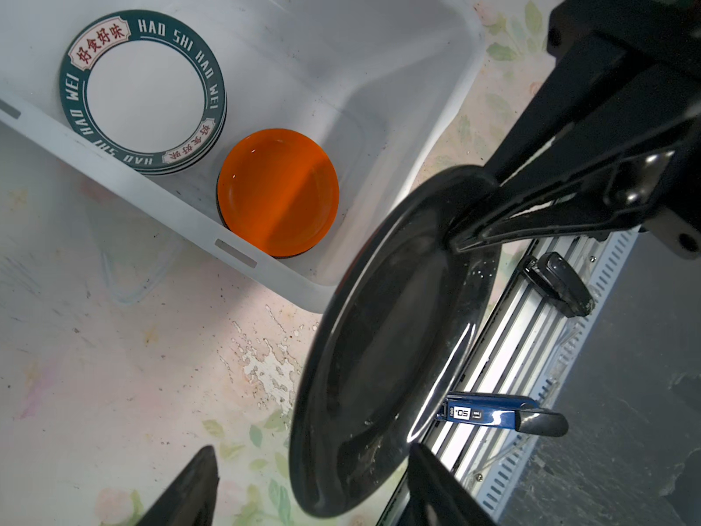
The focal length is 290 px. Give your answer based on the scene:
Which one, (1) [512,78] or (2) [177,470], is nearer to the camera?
(2) [177,470]

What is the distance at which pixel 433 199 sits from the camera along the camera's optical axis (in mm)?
102

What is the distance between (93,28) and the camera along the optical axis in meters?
0.32

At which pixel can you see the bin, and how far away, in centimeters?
(132, 186), 21.6 centimeters

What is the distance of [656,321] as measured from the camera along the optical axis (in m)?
0.53

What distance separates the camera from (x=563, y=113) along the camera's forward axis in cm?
12.2

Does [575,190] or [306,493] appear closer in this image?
[306,493]

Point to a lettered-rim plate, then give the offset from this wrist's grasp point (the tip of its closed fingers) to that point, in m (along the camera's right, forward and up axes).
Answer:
(143, 91), offset (-0.238, 0.253, 0.252)

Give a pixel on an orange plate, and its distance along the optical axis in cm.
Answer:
(277, 191), 37.8 cm

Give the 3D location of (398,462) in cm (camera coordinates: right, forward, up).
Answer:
(2.2, 13.4, -8.6)

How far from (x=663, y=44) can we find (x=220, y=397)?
40.9 centimetres

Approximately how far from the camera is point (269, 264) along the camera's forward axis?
0.24 m

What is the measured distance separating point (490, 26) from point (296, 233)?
1.427 feet

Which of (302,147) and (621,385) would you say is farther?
(621,385)

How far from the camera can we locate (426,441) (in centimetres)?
41.1

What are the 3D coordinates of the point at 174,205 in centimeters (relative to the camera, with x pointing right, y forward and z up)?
(-14.2, 22.4, 4.3)

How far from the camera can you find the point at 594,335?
496 mm

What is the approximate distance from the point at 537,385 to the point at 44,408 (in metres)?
0.65

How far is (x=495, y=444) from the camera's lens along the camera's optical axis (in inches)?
17.02

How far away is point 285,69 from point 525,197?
0.40 m
